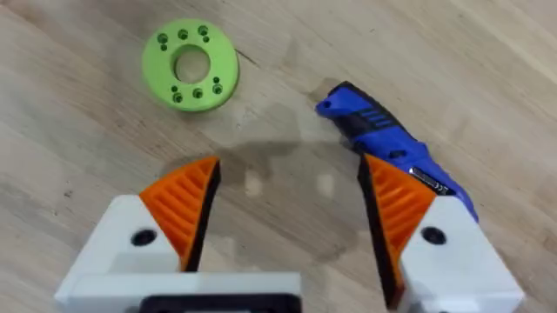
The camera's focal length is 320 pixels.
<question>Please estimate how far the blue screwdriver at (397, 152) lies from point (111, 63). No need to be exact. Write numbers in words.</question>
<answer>twenty-nine centimetres</answer>
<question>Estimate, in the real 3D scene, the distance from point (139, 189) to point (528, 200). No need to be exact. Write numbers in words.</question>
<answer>forty-three centimetres</answer>
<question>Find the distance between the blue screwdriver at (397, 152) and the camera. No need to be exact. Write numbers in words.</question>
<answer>thirty-one centimetres</answer>
